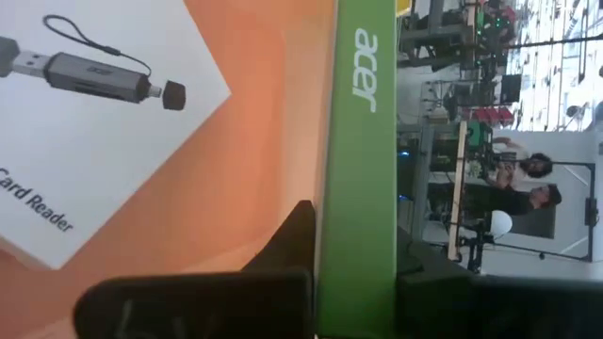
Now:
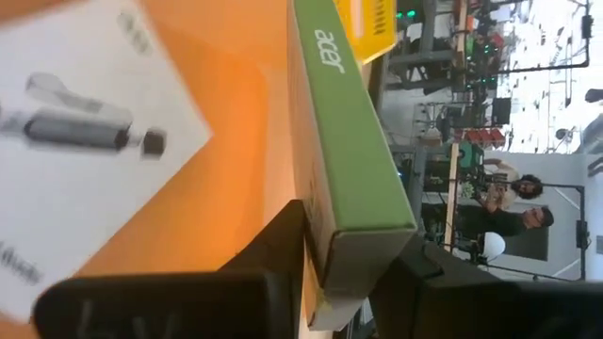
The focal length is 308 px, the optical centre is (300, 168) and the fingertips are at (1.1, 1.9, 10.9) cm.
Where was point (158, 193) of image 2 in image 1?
[177, 153]
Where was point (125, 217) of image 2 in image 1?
[147, 174]
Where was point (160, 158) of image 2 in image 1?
[180, 113]
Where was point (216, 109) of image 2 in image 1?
[232, 68]
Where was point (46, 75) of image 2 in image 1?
[61, 19]
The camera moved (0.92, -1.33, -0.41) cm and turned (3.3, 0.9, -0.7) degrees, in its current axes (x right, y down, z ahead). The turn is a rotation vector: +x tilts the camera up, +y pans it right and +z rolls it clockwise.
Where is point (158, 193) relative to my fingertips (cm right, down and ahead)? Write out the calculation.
Same point in image 1: (177, 153)
Lens distortion: small
Corrected for the turn = (177, 153) rotated by (-3.3, -0.9, 0.7) degrees = (172, 169)
Disparity in y = 169 − 193 = -24 px
Pixels from centre = 169 − 168 = 1 px
Depth = (focal length × move down − pixels from centre × move ahead) ÷ disparity = (308 × (-1.33) − 1 × (-0.41)) ÷ (-24) = (-409.64 − (-0.41)) ÷ (-24) = -409.23 ÷ (-24) = 17.1 cm
Right of the camera = (x − centre x) × depth ÷ focal length = (158 − 300) × 17.1 ÷ 308 = -7.9 cm
Down from the camera = (y − centre y) × depth ÷ focal length = (193 − 168) × 17.1 ÷ 308 = 1.4 cm
Offset = (right, down, depth) − fingertips = (-7.9, 1.4, 17.1) − (1.1, 1.9, 10.9) = (-9.0, -0.5, 6.2) cm
Would closing now pinch that exact spot? no
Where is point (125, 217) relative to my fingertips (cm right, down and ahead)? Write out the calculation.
Same point in image 1: (147, 174)
Lens distortion: small
Corrected for the turn = (147, 174) rotated by (-3.3, -0.9, 0.7) degrees = (140, 190)
Disparity in y = 190 − 217 = -27 px
Pixels from centre = 190 − 168 = 22 px
Depth = (focal length × move down − pixels from centre × move ahead) ÷ disparity = (308 × (-1.33) − 22 × (-0.41)) ÷ (-27) = (-409.64 − (-9.02)) ÷ (-27) = -400.62 ÷ (-27) = 14.8 cm
Right of the camera = (x − centre x) × depth ÷ focal length = (125 − 300) × 14.8 ÷ 308 = -8.4 cm
Down from the camera = (y − centre y) × depth ÷ focal length = (217 − 168) × 14.8 ÷ 308 = 2.4 cm
Offset = (right, down, depth) − fingertips = (-8.4, 2.4, 14.8) − (1.1, 1.9, 10.9) = (-9.5, 0.5, 3.9) cm
Would closing now pinch that exact spot? no
